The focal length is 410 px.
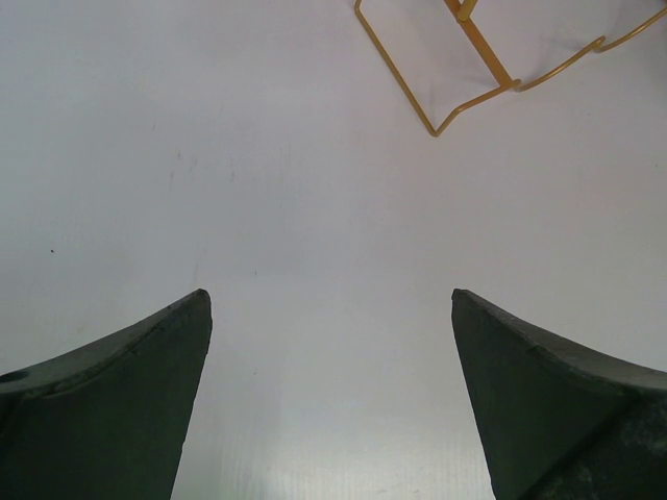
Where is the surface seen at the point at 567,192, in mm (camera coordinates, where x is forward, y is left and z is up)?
(377, -216, 55)

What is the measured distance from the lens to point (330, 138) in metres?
0.36

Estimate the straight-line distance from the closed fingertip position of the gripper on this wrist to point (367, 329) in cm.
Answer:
18.4

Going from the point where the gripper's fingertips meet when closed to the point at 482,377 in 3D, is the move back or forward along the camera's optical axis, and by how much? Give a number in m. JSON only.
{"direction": "back", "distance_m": 0.030}

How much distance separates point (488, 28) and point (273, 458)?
0.44 metres

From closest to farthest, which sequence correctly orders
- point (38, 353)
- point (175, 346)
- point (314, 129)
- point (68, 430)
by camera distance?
point (68, 430)
point (175, 346)
point (38, 353)
point (314, 129)

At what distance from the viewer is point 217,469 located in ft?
0.95

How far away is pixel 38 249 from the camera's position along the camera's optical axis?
1.006 ft

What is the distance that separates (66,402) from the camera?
0.07 m

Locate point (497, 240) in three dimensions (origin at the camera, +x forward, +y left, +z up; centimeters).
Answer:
(35.7, -14.2, 0.9)

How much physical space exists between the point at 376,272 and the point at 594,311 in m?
0.20

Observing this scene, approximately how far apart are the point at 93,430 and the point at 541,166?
402mm

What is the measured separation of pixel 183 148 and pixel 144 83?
0.227ft

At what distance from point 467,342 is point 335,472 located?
0.22 m

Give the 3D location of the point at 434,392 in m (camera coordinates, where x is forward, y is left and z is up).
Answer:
(0.322, -0.078, -0.113)

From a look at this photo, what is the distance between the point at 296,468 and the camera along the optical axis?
298 mm

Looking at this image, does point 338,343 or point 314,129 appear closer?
point 338,343

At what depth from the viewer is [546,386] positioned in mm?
83

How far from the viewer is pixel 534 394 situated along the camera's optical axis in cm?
8.8

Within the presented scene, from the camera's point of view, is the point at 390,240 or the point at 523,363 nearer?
the point at 523,363

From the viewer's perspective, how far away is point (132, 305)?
1.007ft

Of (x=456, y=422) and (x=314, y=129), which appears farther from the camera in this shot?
(x=314, y=129)

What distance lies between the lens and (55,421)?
2.62 inches

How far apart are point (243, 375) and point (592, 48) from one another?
46.4cm

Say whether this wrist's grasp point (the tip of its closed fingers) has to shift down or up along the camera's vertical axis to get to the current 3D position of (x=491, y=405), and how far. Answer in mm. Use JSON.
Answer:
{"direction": "down", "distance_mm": 25}

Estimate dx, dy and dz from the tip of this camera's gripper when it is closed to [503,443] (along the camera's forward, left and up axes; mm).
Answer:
(-45, -46, -31)

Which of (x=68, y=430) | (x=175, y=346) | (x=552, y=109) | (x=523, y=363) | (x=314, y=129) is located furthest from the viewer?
(x=552, y=109)
